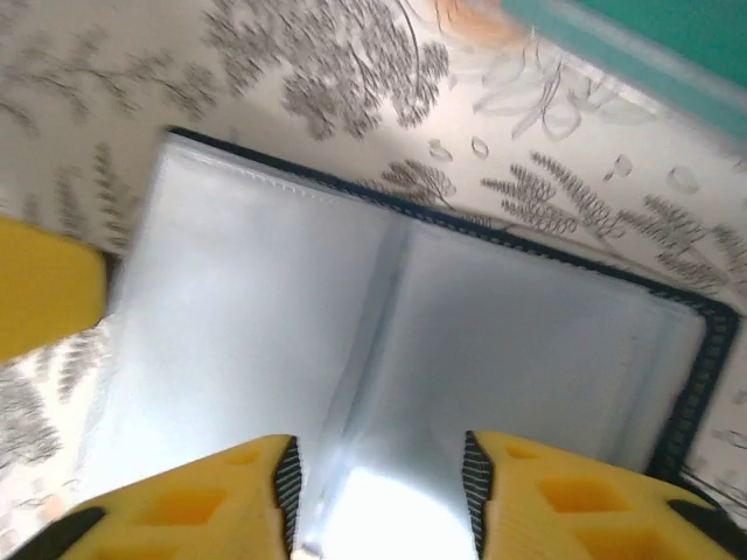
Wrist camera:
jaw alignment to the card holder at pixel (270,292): left: 3 centimeters, up: 1 centimeter
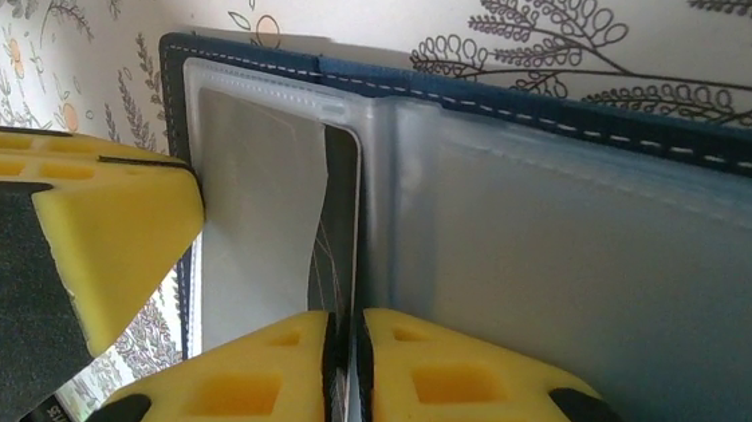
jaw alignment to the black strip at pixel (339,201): left: 0 centimeters, up: 2 centimeters
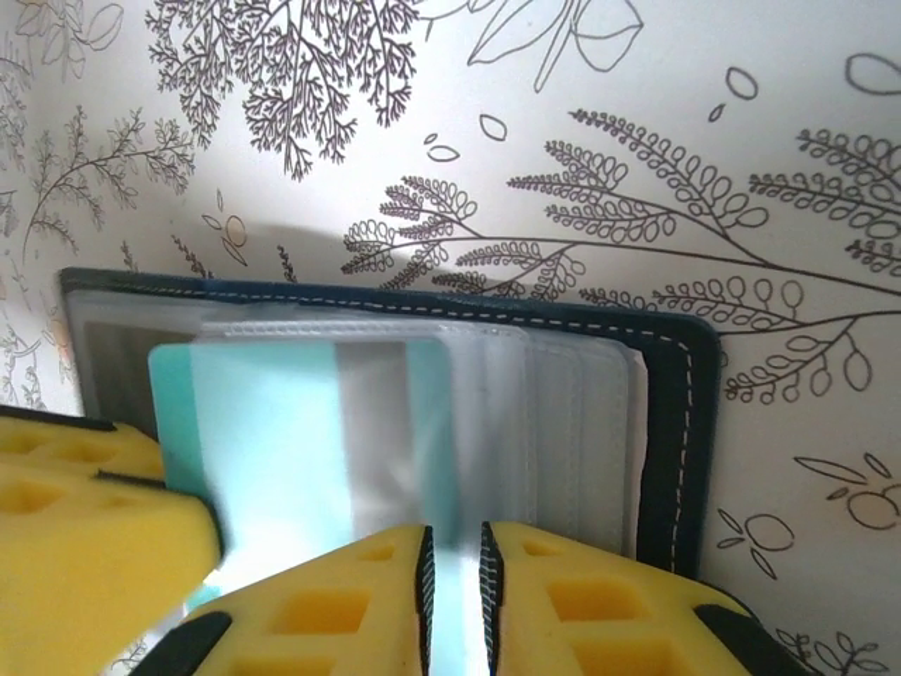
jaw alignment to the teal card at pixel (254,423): left: 4 centimeters, up: 1 centimeter
